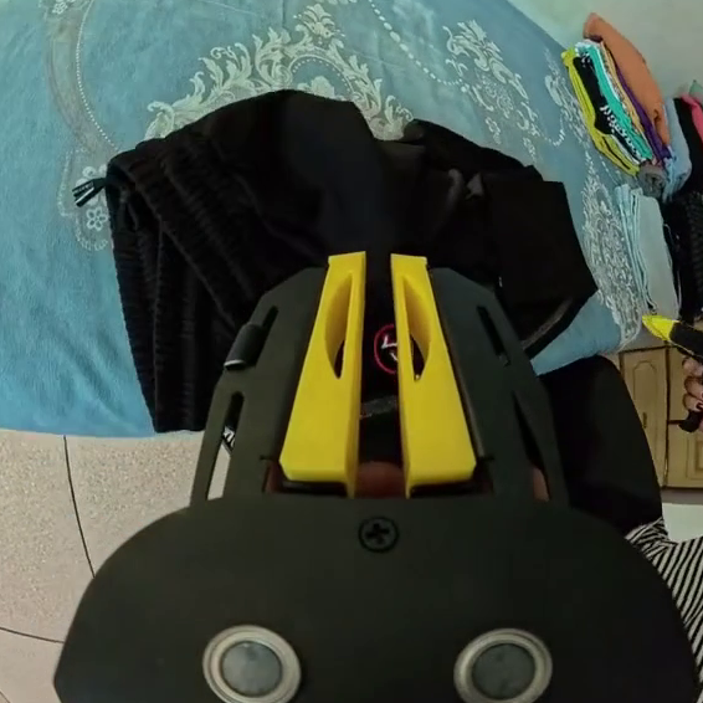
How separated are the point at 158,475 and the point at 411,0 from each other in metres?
1.170

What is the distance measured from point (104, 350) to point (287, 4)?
0.480 m

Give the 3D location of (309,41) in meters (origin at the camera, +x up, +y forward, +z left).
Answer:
(0.393, 0.334, 0.064)

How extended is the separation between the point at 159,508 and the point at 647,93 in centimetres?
175.1

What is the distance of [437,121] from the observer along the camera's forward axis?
434 mm

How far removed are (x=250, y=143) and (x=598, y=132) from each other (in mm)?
1075

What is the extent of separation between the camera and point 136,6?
22.1 cm

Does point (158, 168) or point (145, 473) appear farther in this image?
point (145, 473)

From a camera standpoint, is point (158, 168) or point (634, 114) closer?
point (158, 168)

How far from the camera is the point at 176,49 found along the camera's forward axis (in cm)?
25.5

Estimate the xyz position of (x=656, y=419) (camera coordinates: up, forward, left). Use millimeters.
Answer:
(-461, 1433, -1588)

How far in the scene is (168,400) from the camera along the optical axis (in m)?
0.248

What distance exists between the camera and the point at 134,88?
0.788 feet

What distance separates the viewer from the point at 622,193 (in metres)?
0.755

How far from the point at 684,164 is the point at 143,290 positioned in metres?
1.662

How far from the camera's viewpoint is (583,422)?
54.1 centimetres

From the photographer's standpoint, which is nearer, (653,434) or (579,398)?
(579,398)

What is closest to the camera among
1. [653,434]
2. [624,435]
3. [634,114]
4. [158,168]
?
[158,168]

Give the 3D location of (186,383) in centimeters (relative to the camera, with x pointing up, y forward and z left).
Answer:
(-2.8, 25.6, 12.5)

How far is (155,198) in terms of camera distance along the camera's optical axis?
20.3 cm

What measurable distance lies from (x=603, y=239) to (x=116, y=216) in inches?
37.15

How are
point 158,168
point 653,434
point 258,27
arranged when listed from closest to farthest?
point 158,168, point 258,27, point 653,434

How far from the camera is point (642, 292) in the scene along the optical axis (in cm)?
77.4
